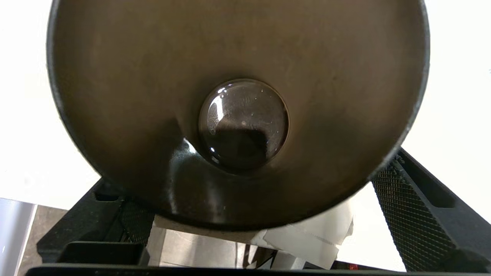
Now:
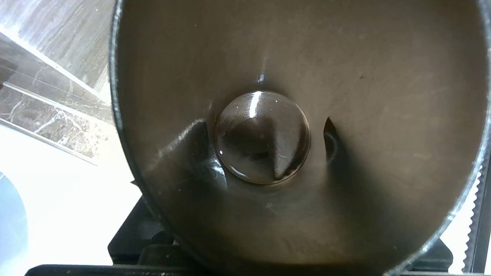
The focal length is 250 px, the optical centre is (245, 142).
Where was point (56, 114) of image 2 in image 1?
out of view
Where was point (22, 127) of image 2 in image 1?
out of view
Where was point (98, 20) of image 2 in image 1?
out of view
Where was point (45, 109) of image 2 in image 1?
out of view
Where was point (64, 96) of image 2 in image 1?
out of view
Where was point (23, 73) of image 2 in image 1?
out of view
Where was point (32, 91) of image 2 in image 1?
out of view
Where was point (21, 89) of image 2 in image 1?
out of view
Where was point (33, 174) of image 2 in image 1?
out of view
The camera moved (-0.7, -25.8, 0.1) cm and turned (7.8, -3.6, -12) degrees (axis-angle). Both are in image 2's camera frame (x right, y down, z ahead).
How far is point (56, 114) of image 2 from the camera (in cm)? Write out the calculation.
Match in image 1: out of view, so can't triangulate
Depth ≈ 51.5 cm
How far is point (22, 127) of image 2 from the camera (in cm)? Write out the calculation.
Match in image 1: out of view, so can't triangulate
Depth ≈ 50.8 cm
